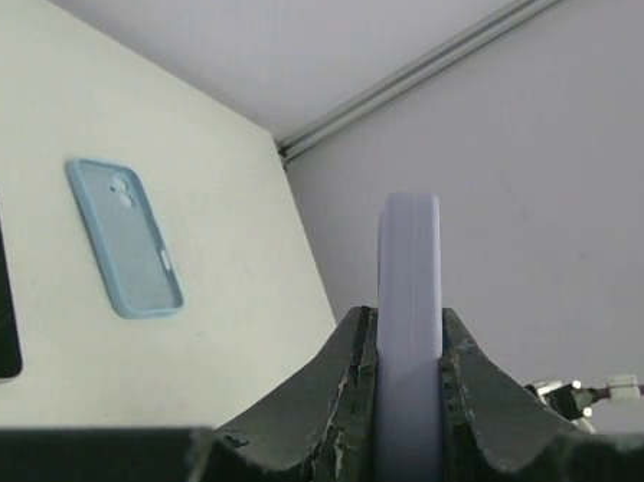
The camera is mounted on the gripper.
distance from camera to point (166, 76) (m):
0.824
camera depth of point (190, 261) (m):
0.674
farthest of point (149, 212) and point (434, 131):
point (434, 131)
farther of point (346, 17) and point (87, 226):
point (346, 17)
